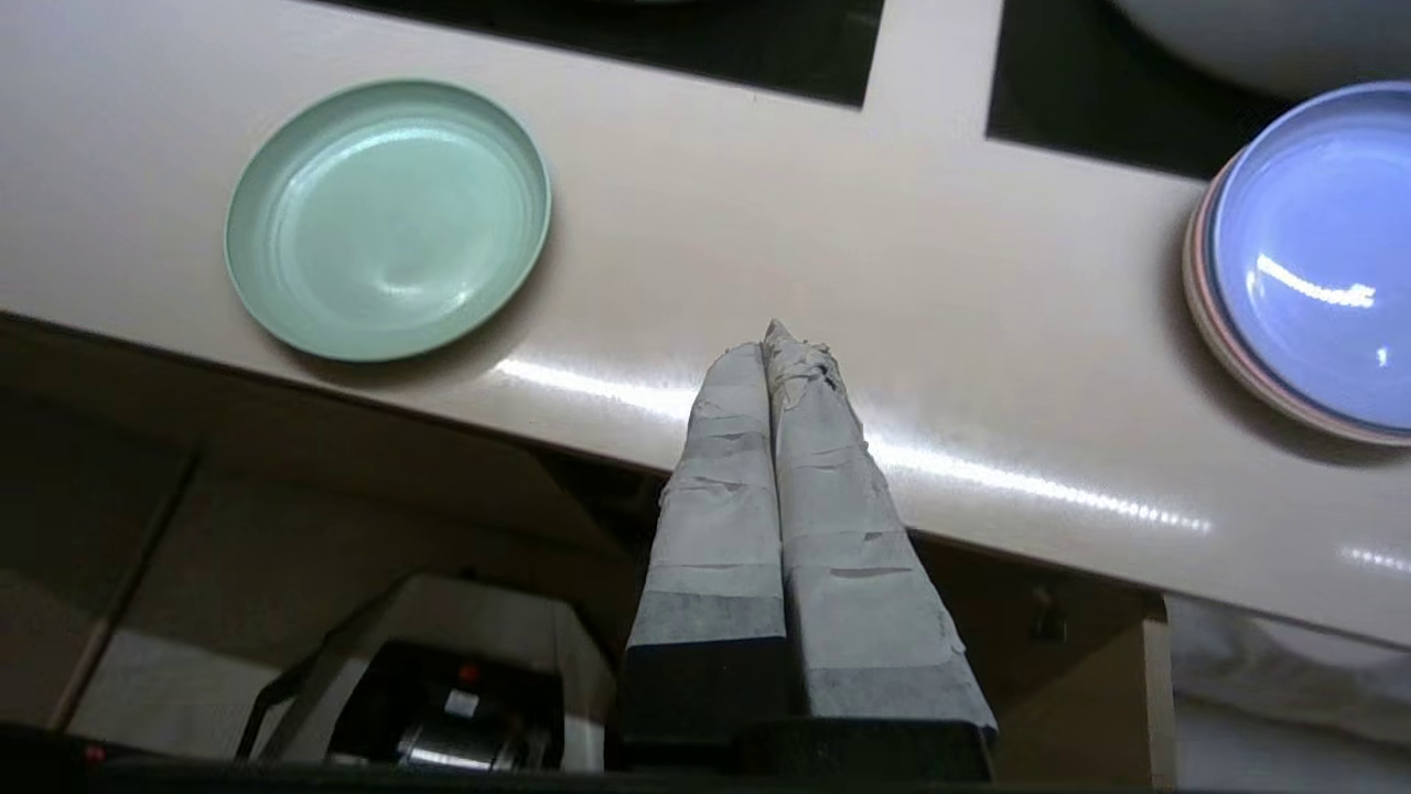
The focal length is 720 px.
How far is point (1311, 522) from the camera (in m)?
0.39
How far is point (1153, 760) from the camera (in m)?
0.39
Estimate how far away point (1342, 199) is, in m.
0.41
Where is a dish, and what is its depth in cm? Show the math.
Location: (388, 217)
Endpoints: (238, 296), (534, 147)
Size in pixels = sqrt((534 - 238)**2 + (296 - 147)**2) = 331 px
True size ~ 19.2 cm
Depth = focal length * true size / size in pixels = 720 * 19.2 / 331 = 41.8 cm
